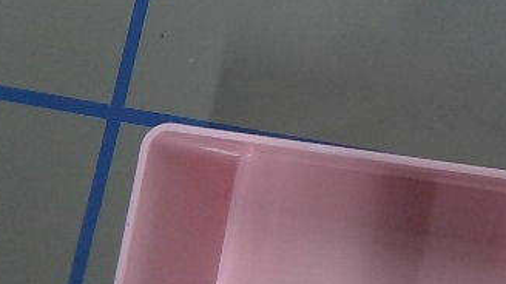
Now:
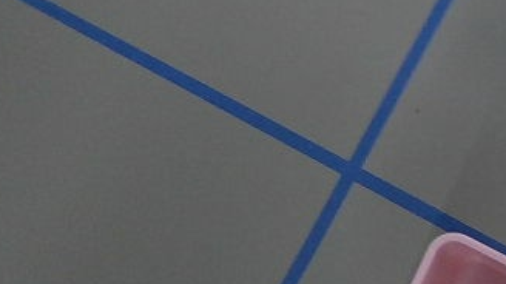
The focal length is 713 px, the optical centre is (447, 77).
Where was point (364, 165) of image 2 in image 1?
[126, 103]
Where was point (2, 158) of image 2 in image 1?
out of view
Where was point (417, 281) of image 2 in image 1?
[140, 178]
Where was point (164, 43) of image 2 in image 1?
out of view
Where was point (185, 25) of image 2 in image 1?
out of view
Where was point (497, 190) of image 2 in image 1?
[255, 84]
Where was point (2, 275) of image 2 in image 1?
out of view
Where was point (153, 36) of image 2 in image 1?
out of view
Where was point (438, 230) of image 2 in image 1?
hidden
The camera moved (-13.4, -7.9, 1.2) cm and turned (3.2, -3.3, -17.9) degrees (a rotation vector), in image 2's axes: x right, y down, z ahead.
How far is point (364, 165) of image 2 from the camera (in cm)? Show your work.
Match in image 1: (126, 103)
Lens distortion: small
Corrected for the turn = (126, 103) rotated by (-3.2, 3.3, 17.9) degrees = (175, 50)
Parallax in x = 175 - 364 = -189 px
Pixels from centre = 175 - 447 = -272 px
Depth = (focal length * move right - pixels from centre * move ahead) / parallax = (713 * (-13.4) - (-272) * 1.2) / (-189) = (-9554.2 - (-326.4)) / (-189) = -9227.8 / (-189) = 48.8 cm
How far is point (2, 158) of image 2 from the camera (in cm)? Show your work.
Match in image 1: out of view, so can't triangulate
Depth ~ 51.8 cm
